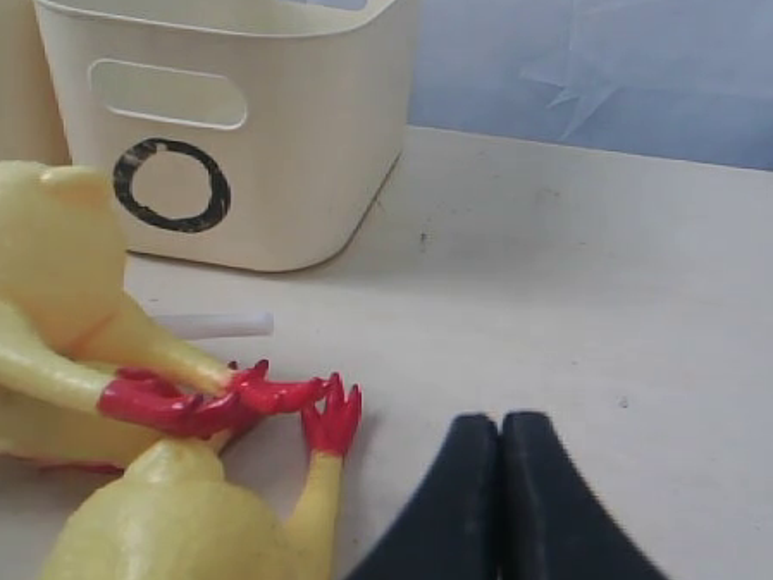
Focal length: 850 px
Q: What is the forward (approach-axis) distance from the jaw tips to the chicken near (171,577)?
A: About 84 mm
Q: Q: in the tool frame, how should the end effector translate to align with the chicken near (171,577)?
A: Left by 87 mm, down by 91 mm
